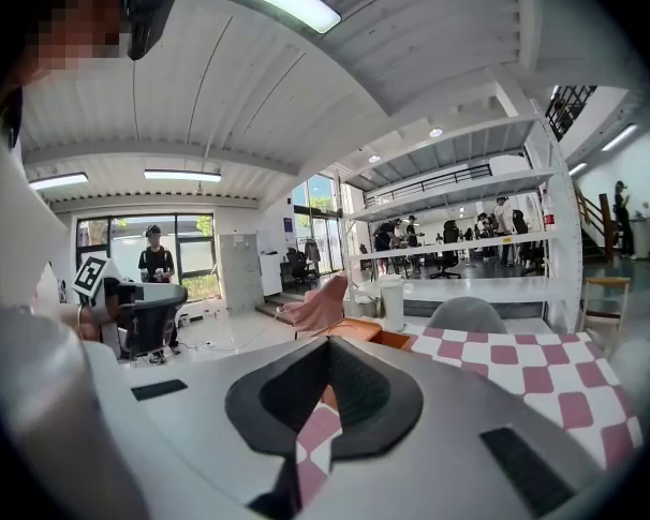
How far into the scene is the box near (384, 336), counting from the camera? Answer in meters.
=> 0.415
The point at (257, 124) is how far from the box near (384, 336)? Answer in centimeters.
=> 260.9
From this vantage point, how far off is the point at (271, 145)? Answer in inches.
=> 85.8
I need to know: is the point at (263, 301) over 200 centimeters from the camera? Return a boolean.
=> True
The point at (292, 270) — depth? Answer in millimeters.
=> 4440
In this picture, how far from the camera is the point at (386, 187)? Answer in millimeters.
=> 1913
